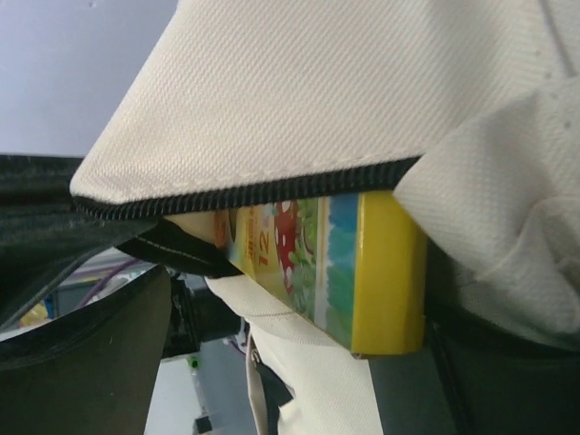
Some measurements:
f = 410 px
The distance from the camera to the point at <379, 370> is 12.0cm.
From the viewpoint of this photo, the point at <9, 195> is 9.3cm away.
For the point at <151, 281> versus the point at <387, 107>, closer to the camera is the point at <387, 107>.
The point at <364, 61> lies at roughly 7.0cm from the camera.
The range from the camera to the point at <308, 41> is 7.2cm.
The camera sees the point at <355, 165> at a depth of 7.0cm.
